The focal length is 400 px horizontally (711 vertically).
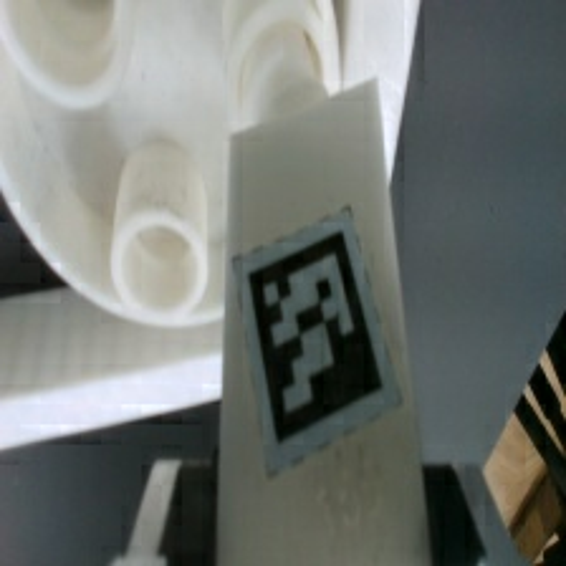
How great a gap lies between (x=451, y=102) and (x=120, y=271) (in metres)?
0.14

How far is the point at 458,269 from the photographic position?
21.8 centimetres

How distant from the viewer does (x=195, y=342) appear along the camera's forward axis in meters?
0.16

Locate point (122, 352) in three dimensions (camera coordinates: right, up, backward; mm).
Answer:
(-66, -17, -160)

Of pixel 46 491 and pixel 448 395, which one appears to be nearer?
pixel 46 491

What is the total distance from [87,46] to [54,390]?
0.282ft

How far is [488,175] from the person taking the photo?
0.624 feet

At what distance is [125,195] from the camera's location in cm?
13.1

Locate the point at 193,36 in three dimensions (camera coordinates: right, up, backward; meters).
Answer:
(-0.029, 0.042, -0.123)

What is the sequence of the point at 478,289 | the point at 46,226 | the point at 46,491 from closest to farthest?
1. the point at 46,226
2. the point at 478,289
3. the point at 46,491

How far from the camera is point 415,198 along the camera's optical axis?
18.9 cm

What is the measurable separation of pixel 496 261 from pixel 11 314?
0.24 m

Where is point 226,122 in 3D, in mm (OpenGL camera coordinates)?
(-21, 30, -137)

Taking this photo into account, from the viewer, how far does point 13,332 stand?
16.2 cm

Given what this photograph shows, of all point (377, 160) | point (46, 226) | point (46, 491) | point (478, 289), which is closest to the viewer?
point (377, 160)

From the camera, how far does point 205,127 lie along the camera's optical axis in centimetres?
13.7

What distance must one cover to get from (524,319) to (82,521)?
30.3cm

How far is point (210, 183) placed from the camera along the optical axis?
14.6cm

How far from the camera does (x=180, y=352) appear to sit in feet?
0.53

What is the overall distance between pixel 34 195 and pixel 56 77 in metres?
0.03

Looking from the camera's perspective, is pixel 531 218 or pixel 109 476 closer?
pixel 531 218

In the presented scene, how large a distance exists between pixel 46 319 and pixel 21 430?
0.093ft

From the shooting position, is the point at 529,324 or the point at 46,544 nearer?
the point at 529,324
